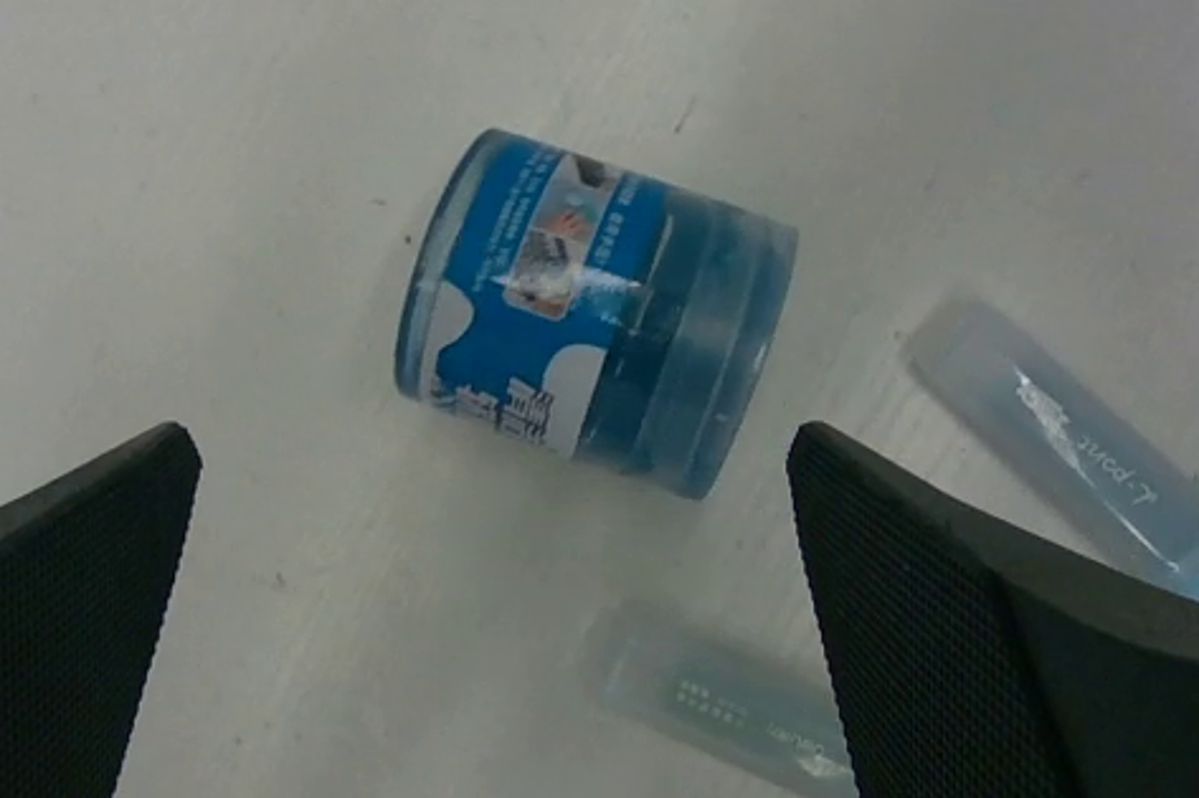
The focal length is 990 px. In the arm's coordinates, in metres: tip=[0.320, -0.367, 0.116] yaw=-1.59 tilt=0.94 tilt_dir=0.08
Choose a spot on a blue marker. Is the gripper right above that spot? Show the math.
Blue marker: pixel (1131, 500)
Spot straight below the gripper: (550, 458)
Error right in the image ≈ 0.136 m
Error up in the image ≈ -0.008 m
Image right, in the arm's axes = (cos(yaw), sin(yaw)) = (cos(-1.59), sin(-1.59)) = (-0.019, -1.000)
Image up, in the arm's axes = (-sin(yaw), cos(yaw)) = (1.000, -0.019)
Move = error right * image right + error up * image up = 0.136 * (-0.019, -1.000) + (-0.008) * (1.000, -0.019) = (-0.011, -0.136) m
Target = tip + move = (0.320, -0.367) + (-0.011, -0.136) = (0.309, -0.503) m
Length of the move = sqrt((-0.011)^2 + (-0.136)^2) = 0.136 m
Lined up (within 0.02 m)? 0.136 >= 0.02, so no
